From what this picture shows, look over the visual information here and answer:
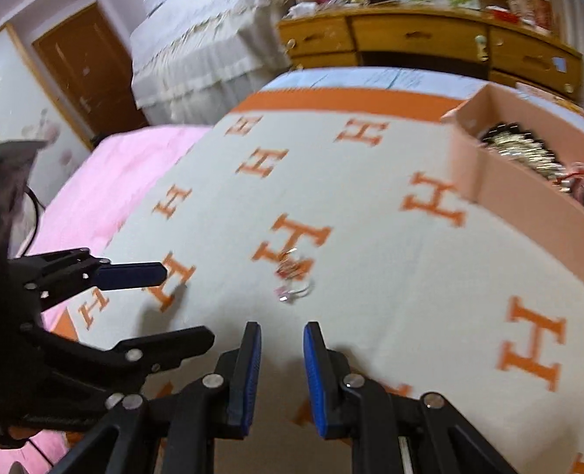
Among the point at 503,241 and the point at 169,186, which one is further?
the point at 169,186

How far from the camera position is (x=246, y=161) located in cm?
27.7

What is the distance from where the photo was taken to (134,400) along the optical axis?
59 mm

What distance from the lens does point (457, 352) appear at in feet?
0.353

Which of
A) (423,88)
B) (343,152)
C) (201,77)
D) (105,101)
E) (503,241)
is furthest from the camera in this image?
(105,101)

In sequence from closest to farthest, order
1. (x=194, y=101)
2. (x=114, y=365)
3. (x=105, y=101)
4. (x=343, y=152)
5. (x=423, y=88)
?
(x=114, y=365) < (x=343, y=152) < (x=423, y=88) < (x=194, y=101) < (x=105, y=101)

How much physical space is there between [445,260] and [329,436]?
12.2 cm

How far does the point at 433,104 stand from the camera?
9.91 inches

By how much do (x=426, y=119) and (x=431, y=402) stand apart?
0.872ft

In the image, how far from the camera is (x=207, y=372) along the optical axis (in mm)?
143

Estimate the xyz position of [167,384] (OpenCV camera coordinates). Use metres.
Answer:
(-0.083, 0.098, 0.144)

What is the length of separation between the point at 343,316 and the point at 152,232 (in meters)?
0.218

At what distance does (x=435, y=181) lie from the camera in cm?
18.1

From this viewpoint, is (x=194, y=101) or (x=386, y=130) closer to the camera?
(x=386, y=130)

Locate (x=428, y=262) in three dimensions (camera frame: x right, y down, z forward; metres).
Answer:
(0.082, 0.014, 0.144)

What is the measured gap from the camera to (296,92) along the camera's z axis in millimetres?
369

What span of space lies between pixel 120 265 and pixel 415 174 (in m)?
0.231

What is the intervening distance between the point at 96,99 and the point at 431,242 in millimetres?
3490

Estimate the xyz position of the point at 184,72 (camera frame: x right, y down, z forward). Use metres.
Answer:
(-0.617, -0.991, 1.266)

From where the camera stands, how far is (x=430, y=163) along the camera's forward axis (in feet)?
0.638

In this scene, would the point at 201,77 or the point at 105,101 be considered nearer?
the point at 201,77

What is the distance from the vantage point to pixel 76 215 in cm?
80.2

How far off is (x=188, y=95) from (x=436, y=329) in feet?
5.704
